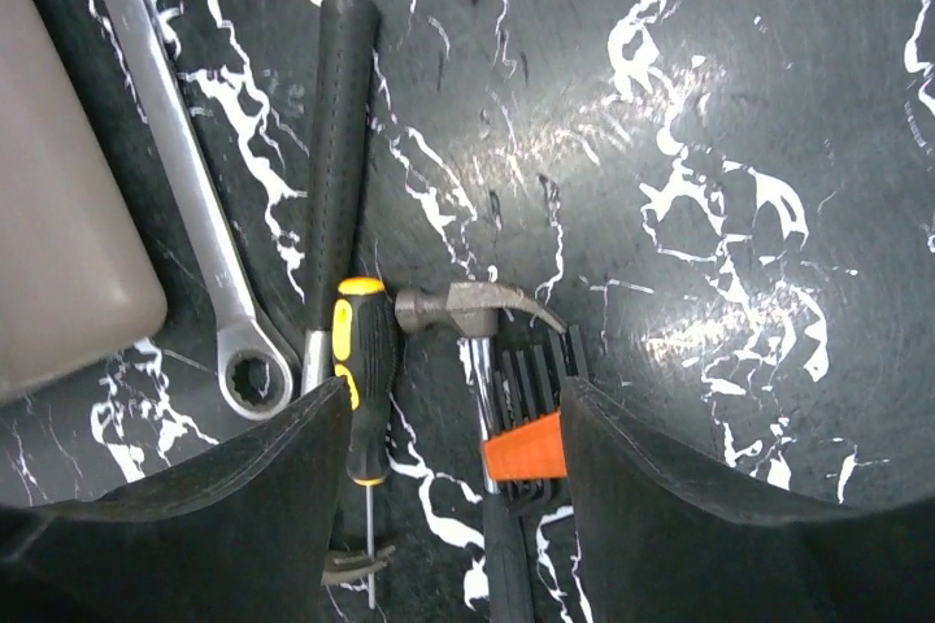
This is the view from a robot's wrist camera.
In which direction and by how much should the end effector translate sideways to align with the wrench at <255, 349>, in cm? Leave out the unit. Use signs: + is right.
-8.5
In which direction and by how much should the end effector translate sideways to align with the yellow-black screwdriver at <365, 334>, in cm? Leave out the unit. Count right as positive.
-3.4
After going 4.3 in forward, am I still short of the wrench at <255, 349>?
no
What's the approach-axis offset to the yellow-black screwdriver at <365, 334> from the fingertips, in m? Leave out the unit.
0.052
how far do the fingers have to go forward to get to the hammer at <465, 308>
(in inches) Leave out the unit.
2.3
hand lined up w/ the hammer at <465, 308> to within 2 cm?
no
